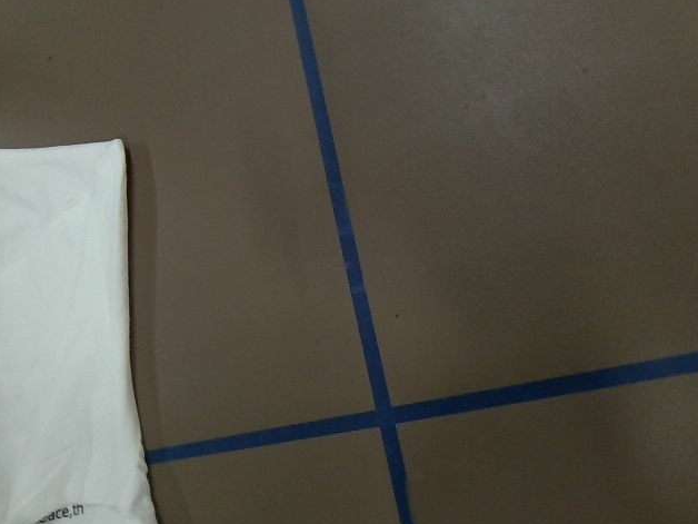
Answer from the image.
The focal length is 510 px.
pixel <432, 456> camera range ... 12 inches
pixel <610, 450> vs pixel <389, 27> nearer ... pixel <610, 450>
pixel <230, 65> depth ... 14 inches
